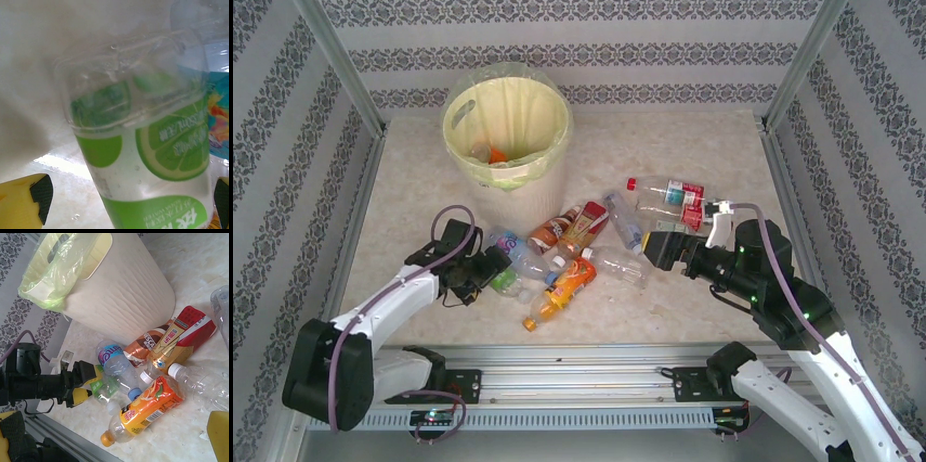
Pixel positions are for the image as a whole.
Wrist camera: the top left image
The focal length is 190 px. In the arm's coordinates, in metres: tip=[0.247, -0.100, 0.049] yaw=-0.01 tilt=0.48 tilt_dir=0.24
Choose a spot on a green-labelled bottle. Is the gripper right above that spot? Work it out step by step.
Green-labelled bottle: at (144, 157)
Where the gripper would land: (133, 184)
Error right in the picture ≈ -0.005 m, after correcting for the viewing angle (in raw pixels, the point is right of the landing spot)
Error up in the picture ≈ 0.028 m
Picture right, in the arm's axes = (cos(yaw), sin(yaw)) = (cos(-0.01), sin(-0.01)) = (1.000, -0.010)
Picture up, in the arm's axes = (-sin(yaw), cos(yaw)) = (0.010, 1.000)
Move = error right · picture right + error up · picture up = -0.005 · (1.000, -0.010) + 0.028 · (0.010, 1.000) = (-0.005, 0.028) m
New position = tip + move = (0.247, -0.100) + (-0.005, 0.028) = (0.242, -0.072) m
Distance to move = √((-0.005)² + 0.028²) = 0.028 m
Lined up (within 0.02 m)? 0.028 ≥ 0.02, so no
